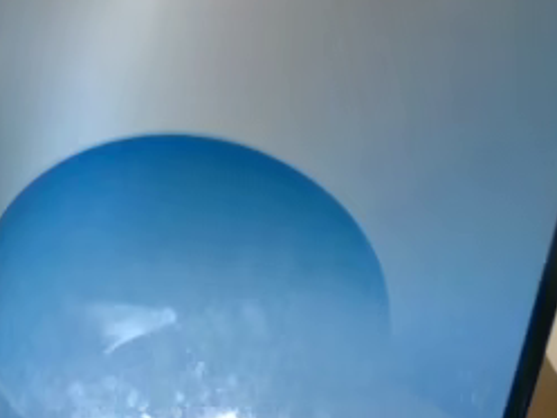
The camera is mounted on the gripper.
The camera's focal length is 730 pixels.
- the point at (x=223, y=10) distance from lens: 6.3 centimetres.
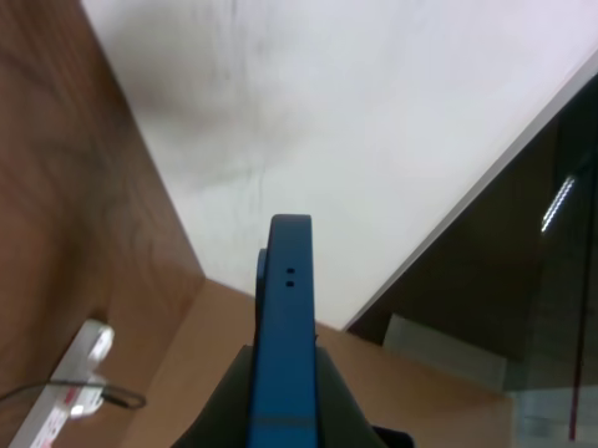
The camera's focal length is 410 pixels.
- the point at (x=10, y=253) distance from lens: 35.0 centimetres.
